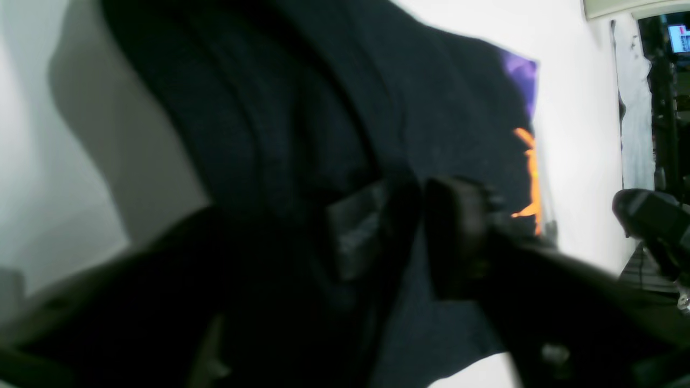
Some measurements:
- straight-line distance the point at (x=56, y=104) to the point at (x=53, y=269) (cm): 4.2
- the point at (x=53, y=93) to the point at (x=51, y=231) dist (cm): 3.5
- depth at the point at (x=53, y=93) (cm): 7.2
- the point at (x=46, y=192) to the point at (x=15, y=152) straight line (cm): 1.1
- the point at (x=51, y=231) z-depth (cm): 7.2
